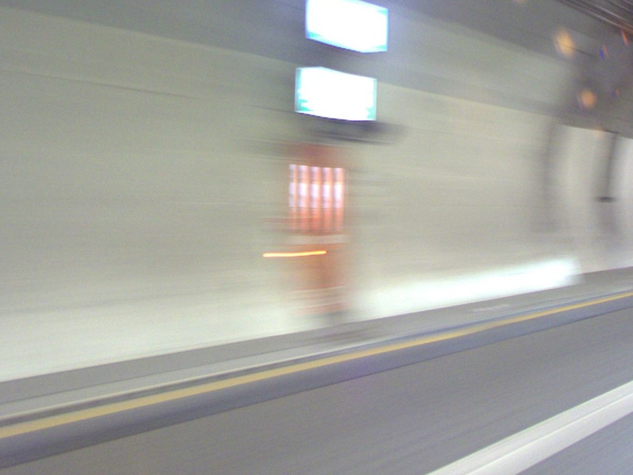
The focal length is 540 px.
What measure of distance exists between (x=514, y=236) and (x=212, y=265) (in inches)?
209

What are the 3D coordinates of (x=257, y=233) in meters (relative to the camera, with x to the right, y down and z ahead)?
(-0.65, -0.05, 6.13)

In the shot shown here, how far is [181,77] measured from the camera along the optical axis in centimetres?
553

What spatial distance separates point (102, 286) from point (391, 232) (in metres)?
3.64

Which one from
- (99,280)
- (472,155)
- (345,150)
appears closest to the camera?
(99,280)

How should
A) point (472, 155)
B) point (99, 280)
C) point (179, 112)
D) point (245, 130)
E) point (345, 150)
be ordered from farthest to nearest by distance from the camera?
1. point (472, 155)
2. point (345, 150)
3. point (245, 130)
4. point (179, 112)
5. point (99, 280)

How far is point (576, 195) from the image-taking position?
36.1 feet

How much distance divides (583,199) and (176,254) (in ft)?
29.9

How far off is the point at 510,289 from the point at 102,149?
20.1 feet

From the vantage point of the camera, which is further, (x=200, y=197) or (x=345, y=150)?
(x=345, y=150)

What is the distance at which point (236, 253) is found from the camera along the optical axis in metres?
5.97

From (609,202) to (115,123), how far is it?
10.8 metres

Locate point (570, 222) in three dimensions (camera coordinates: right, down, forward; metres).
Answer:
(5.30, -0.30, 10.79)

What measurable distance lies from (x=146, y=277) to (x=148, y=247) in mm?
288

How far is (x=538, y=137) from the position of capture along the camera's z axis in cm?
907

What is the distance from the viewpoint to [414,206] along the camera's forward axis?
755cm

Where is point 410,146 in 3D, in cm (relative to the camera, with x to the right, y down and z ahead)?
(133, -123, 743)

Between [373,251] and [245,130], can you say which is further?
[373,251]

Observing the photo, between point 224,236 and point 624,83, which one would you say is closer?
point 224,236

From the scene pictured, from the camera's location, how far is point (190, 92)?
5631mm

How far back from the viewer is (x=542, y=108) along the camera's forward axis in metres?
8.92

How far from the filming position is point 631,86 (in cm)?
1093

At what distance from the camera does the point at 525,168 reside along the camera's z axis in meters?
9.02
